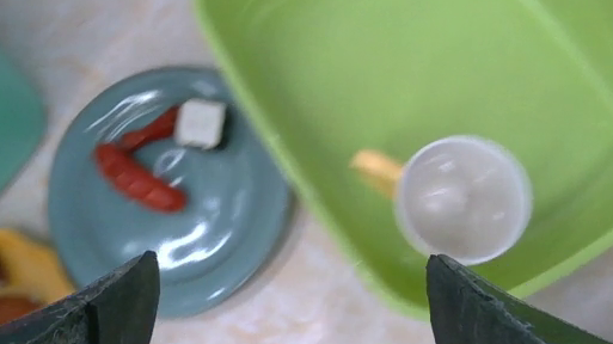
Input: In m, what are the coordinates of the yellow cup in a camera-aligned frame (x right, y down, z forward) whose origin is the gripper's fingertip point?
Output: 0.107, -0.017, 0.188
